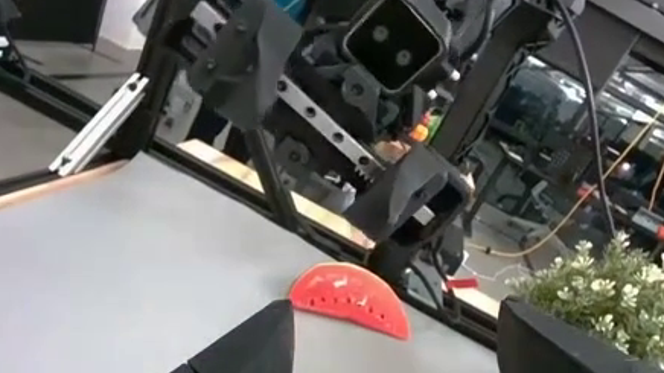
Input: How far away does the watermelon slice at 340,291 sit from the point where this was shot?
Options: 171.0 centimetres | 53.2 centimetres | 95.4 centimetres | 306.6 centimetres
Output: 53.2 centimetres
